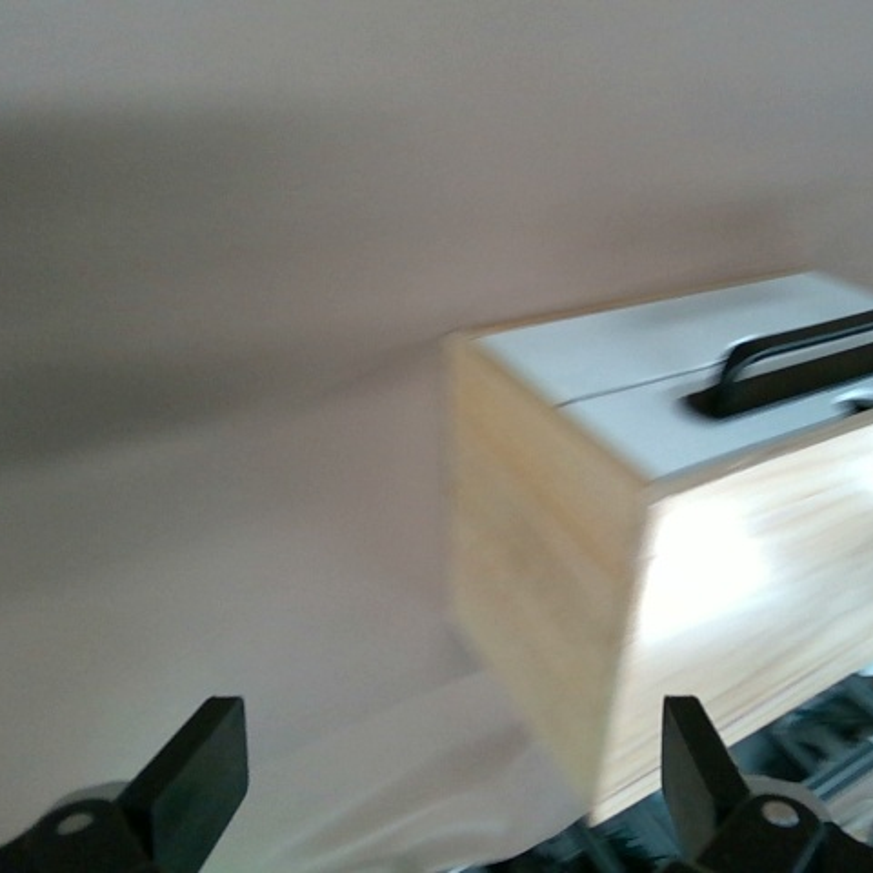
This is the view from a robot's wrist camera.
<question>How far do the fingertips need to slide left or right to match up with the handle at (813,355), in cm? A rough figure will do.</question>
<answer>19 cm right</answer>
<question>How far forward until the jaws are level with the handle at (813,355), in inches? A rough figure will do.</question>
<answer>10 in</answer>
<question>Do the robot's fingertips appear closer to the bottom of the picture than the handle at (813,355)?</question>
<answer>yes</answer>
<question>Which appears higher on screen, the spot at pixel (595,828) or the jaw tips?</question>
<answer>the jaw tips</answer>
